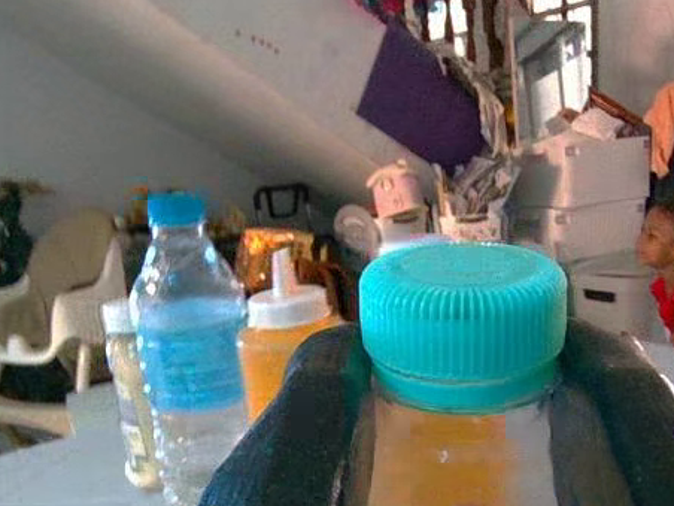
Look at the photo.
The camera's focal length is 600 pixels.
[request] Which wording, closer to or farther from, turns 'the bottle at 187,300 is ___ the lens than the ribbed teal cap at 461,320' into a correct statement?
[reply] Farther from
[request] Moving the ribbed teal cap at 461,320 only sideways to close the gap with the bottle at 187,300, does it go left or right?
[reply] Left
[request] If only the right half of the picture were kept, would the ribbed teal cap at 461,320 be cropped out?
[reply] No
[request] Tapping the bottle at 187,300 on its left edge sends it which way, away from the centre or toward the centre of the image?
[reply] Toward the centre
